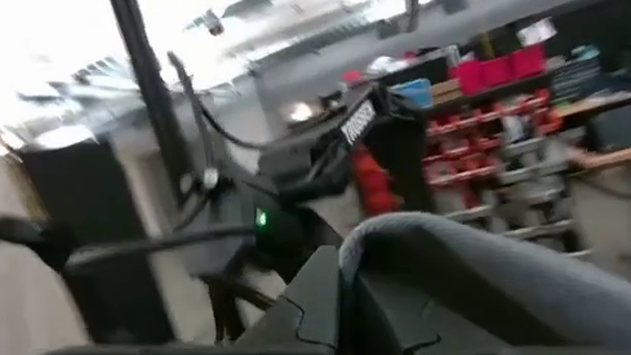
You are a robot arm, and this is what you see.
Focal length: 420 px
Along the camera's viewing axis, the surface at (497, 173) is 209 centimetres out.
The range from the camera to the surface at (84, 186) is 276 centimetres.
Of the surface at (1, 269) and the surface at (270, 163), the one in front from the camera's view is the surface at (270, 163).
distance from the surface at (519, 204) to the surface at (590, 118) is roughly 51 centimetres
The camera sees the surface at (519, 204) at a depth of 213 centimetres.
